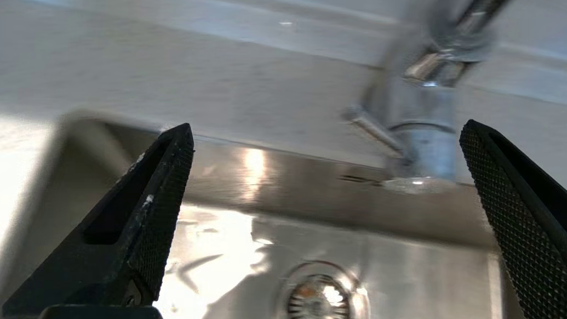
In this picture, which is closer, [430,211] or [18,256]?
[18,256]

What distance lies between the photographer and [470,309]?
0.482 metres

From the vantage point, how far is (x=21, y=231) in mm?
269

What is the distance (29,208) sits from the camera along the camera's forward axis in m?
0.275

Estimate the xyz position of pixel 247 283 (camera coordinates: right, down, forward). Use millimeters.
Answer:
(-47, 162, 473)

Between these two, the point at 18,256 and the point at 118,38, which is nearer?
the point at 18,256

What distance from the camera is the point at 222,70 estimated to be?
342mm

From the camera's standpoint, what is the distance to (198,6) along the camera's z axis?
325 millimetres

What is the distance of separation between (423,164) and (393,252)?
306mm

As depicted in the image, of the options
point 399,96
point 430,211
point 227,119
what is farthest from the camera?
point 430,211

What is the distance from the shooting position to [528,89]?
352 millimetres

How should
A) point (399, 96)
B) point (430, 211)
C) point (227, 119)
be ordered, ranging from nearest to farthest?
1. point (399, 96)
2. point (227, 119)
3. point (430, 211)

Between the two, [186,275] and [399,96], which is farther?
[186,275]

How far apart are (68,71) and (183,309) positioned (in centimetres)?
30.5

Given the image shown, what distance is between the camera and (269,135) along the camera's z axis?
12.84 inches

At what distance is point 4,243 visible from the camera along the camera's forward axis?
26.4 centimetres

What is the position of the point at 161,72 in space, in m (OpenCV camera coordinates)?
(-0.112, -0.081, 0.332)

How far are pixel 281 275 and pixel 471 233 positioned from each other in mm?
256

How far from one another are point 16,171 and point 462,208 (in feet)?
1.386

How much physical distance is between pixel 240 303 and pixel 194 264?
7.8 cm

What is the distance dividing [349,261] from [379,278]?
0.048m

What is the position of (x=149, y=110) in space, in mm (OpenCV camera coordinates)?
(-118, -43, 318)

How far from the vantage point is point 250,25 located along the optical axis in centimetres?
33.6
